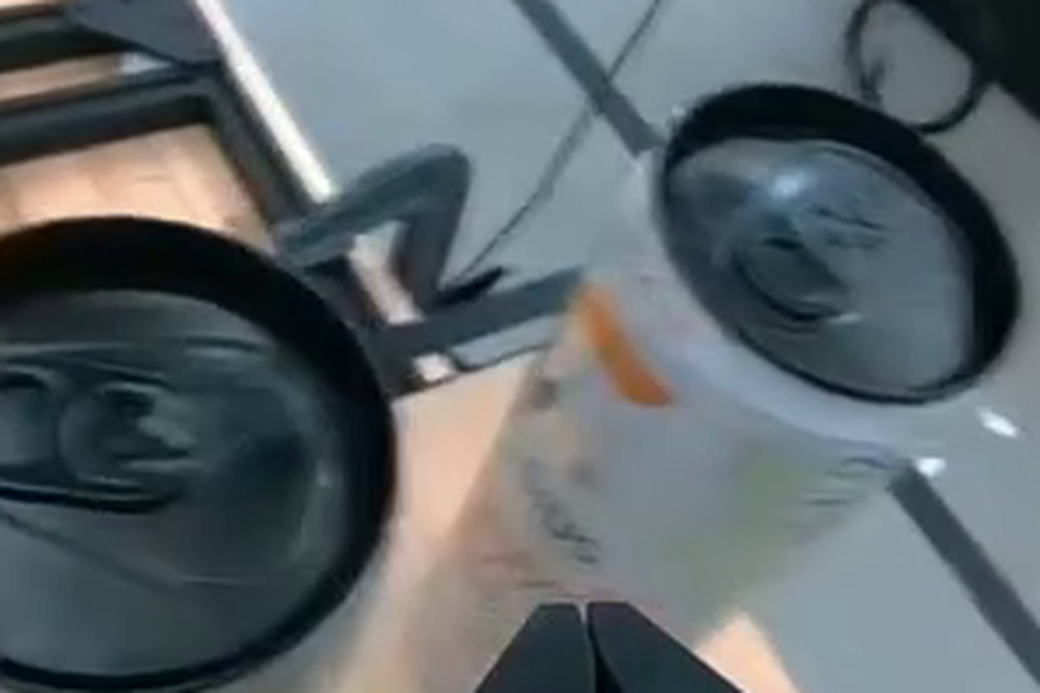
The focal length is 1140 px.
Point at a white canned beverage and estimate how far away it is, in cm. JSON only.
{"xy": [796, 299], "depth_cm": 14.5}
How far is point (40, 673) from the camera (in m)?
0.100
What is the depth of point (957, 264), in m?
0.155
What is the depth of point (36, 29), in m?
0.510
